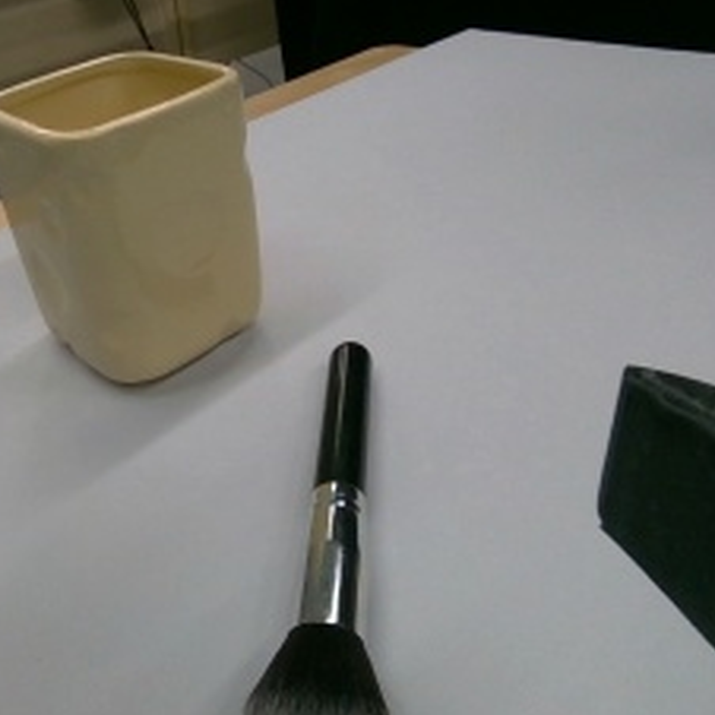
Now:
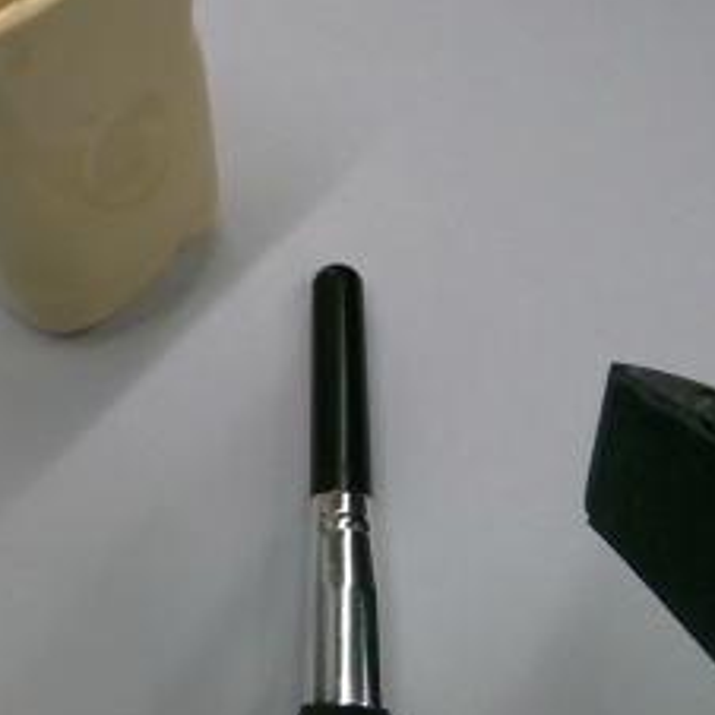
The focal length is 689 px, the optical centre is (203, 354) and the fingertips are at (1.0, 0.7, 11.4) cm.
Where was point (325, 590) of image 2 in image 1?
[315, 548]
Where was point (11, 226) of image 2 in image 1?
[103, 274]
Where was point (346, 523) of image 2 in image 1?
[337, 503]
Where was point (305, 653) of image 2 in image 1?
[294, 601]
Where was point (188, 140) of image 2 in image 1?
[239, 241]
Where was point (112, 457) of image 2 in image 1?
[152, 472]
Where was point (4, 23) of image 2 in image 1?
[123, 123]
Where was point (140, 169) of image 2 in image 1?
[203, 253]
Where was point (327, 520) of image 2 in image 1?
[321, 499]
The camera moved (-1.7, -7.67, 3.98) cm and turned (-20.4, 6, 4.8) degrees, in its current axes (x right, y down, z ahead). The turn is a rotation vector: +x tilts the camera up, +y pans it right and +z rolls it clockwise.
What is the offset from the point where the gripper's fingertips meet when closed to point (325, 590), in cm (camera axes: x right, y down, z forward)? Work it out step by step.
Match in image 1: (315, 548)
Lens distortion: small
Corrected for the turn = (315, 548) rotated by (20.4, -6, -4.8) degrees = (244, 290)
Parallax in y = 290 - 590 = -300 px
Pixels from centre = 290 - 354 = -64 px
Depth = (focal length * move down - pixels from centre * move ahead) / parallax = (689 * (-7.67) - (-64) * 3.98) / (-300) = (-5284.63 - (-254.72)) / (-300) = -5029.91 / (-300) = 16.8 cm
Right of the camera = (x - centre x) * depth / focal length = (325 - 203) * 16.8 / 689 = 3.0 cm
Down from the camera = (y - centre y) * depth / focal length = (590 - 354) * 16.8 / 689 = 5.8 cm
From the fingertips = (right, down, depth) - fingertips = (3.0, 5.8, 16.8) - (1.0, 0.7, 11.4) = (2.0, 5.1, 5.4) cm
Would the fingertips close on that exact spot? no
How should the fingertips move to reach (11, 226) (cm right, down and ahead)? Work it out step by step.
Match in image 1: (103, 274)
Lens distortion: small
Corrected for the turn = (103, 274) rotated by (20.4, -6, -4.8) degrees = (-7, 11)
Parallax in y = 11 - 226 = -215 px
Pixels from centre = 11 - 354 = -343 px
Depth = (focal length * move down - pixels from centre * move ahead) / parallax = (689 * (-7.67) - (-343) * 3.98) / (-215) = (-5284.63 - (-1365.14)) / (-215) = -3919.49 / (-215) = 18.2 cm
Right of the camera = (x - centre x) * depth / focal length = (11 - 203) * 18.2 / 689 = -5.1 cm
Down from the camera = (y - centre y) * depth / focal length = (226 - 354) * 18.2 / 689 = -3.4 cm
From the fingertips = (right, down, depth) - fingertips = (-5.1, -3.4, 18.2) - (1.0, 0.7, 11.4) = (-6.1, -4.1, 6.8) cm
Would the fingertips close on that exact spot? no
